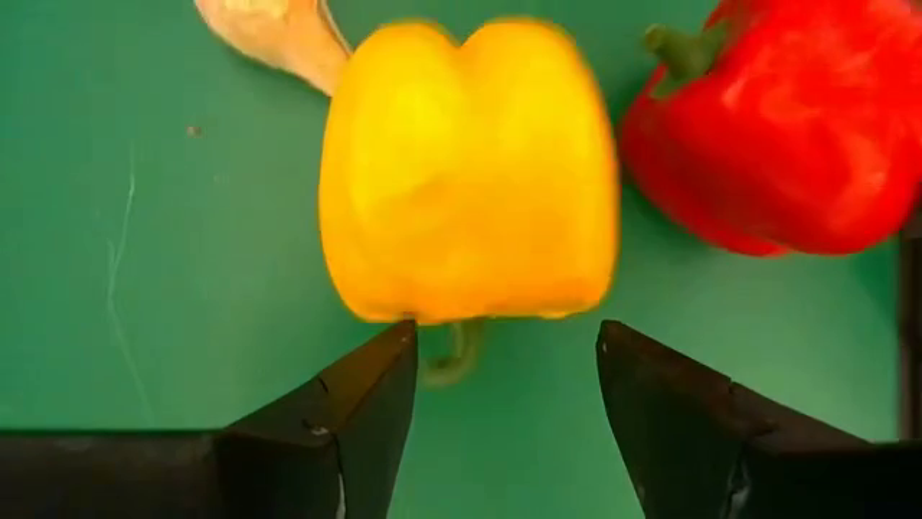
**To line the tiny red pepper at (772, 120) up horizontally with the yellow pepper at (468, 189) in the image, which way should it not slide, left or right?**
right

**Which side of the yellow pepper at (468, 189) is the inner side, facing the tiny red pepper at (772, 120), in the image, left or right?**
right

